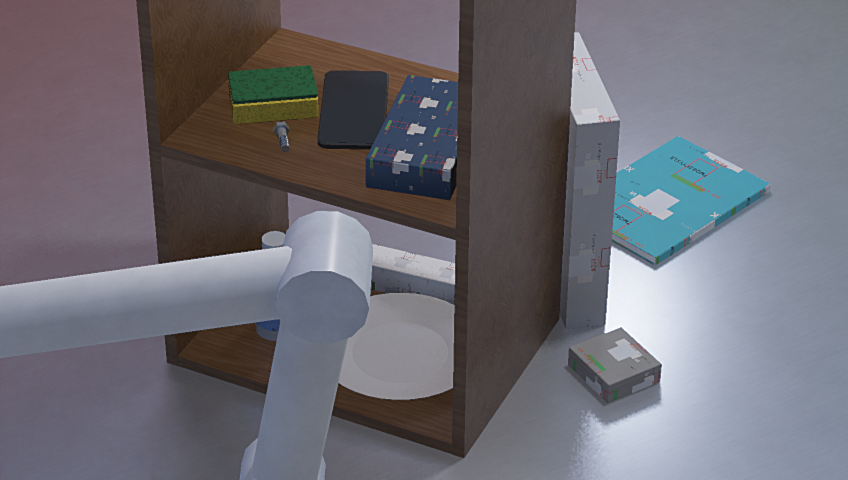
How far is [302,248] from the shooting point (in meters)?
1.992

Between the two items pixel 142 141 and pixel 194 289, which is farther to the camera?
pixel 142 141

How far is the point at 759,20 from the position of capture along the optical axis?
3248 millimetres

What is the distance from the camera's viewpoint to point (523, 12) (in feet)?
7.384

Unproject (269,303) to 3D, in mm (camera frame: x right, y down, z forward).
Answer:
(-141, 58, 1991)

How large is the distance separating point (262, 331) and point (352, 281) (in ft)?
2.166

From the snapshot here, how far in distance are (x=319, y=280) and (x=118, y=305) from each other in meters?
0.187

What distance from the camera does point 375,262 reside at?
2.669 m

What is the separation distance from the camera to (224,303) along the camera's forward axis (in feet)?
6.523

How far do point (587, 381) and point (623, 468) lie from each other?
5.92 inches

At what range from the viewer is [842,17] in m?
3.256

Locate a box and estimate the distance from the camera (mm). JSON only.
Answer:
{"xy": [614, 364], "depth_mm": 2555}

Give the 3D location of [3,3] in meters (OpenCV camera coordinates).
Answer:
(-0.634, -0.356, 3.277)

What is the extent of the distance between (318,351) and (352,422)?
49.4 centimetres

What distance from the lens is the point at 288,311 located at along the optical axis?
1985mm

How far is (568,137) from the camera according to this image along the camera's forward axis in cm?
250.7

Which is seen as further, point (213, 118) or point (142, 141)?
point (142, 141)

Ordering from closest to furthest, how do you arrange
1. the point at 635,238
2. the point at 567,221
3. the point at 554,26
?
1. the point at 554,26
2. the point at 567,221
3. the point at 635,238
